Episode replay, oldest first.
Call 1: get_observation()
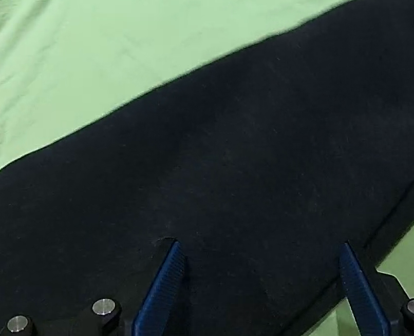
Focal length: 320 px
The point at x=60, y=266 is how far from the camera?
14.6 cm.
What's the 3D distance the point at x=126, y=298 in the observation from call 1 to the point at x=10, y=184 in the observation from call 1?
12.8 cm.
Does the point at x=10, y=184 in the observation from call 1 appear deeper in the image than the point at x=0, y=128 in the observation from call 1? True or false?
False.
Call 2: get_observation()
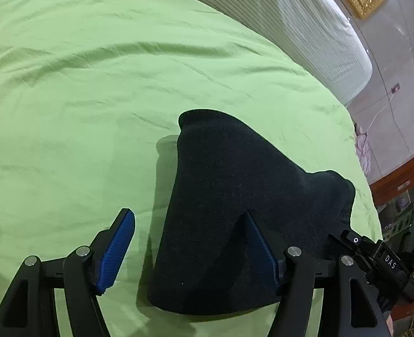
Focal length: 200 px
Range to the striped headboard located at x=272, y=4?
37.2 cm.
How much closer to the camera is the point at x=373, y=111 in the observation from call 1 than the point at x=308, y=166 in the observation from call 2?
15.7 cm.
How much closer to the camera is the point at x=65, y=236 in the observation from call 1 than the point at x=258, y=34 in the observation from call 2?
30.5 cm.
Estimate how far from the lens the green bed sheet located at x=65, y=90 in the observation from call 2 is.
14.9 cm.
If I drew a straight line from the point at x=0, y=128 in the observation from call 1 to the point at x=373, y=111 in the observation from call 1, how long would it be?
26.8 cm.
